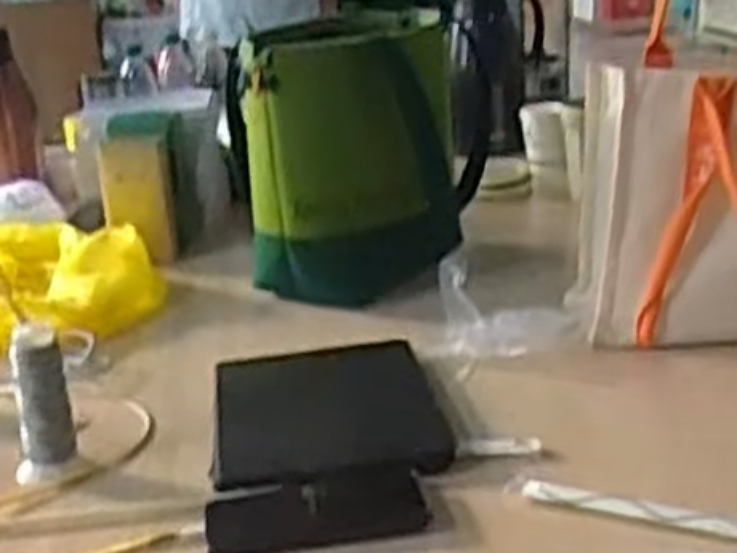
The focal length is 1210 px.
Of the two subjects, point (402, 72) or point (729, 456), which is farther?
point (402, 72)

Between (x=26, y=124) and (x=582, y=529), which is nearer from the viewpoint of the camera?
(x=582, y=529)

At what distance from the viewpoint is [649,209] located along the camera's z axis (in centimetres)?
115.6

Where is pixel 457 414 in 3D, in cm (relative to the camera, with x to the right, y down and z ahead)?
(7.5, 11.6, 102.3)

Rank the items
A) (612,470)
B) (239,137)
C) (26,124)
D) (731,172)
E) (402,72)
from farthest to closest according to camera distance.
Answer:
(26,124), (239,137), (402,72), (731,172), (612,470)

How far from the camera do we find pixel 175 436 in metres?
1.054

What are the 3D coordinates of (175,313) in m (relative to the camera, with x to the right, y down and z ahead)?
(-0.218, 0.042, 1.365)

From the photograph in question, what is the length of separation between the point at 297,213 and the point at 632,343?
1.260 feet

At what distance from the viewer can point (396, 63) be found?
4.135 ft

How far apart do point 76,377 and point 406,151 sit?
1.342 ft

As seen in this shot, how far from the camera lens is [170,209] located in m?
1.592

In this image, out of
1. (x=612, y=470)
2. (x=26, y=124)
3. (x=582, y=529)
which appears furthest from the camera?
(x=26, y=124)

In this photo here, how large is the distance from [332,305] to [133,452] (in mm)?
380

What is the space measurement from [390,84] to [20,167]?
841mm

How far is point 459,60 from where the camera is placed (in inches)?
77.05

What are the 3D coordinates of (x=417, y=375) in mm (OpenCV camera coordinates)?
(43, 88, 1081)

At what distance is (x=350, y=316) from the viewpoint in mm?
1325

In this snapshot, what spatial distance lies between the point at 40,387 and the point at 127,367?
9.95 inches

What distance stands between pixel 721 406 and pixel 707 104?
27.8 centimetres

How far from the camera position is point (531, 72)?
209.6 centimetres

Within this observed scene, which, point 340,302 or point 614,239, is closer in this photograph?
point 614,239

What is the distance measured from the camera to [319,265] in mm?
1331

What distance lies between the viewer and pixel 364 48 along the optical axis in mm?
1252
